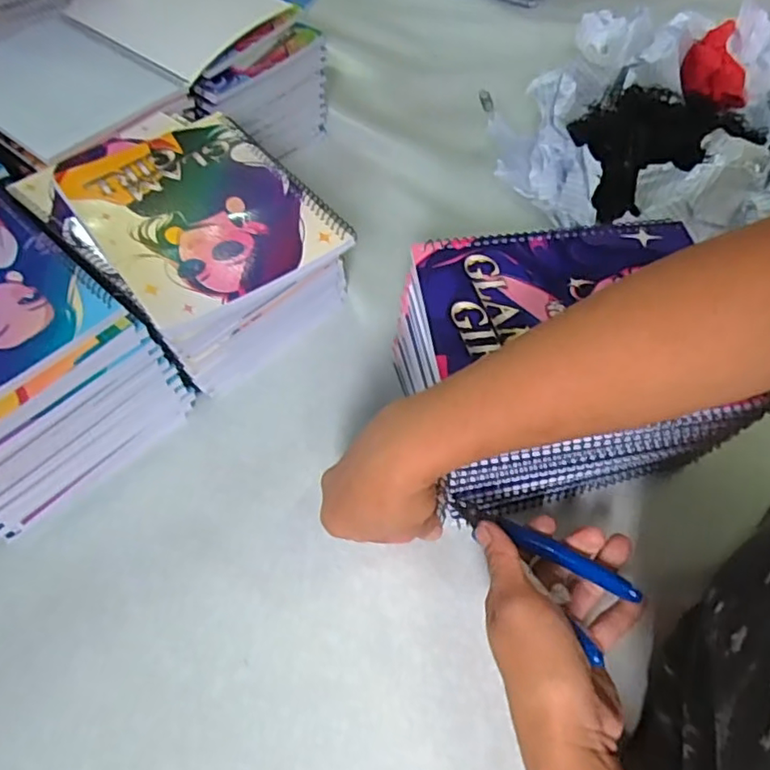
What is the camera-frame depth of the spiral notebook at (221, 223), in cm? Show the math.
Opposite edges: (53, 175), (355, 238)
Physical span parallel to the image plane ≈ 23.4 cm
Apparent span = √((355 − 53)² + (238 − 175)²) = 309 px
Focal length ≈ 600 px
Distance = focal length × physical span / apparent span = 600 × 23.4 / 309 = 45.4 cm
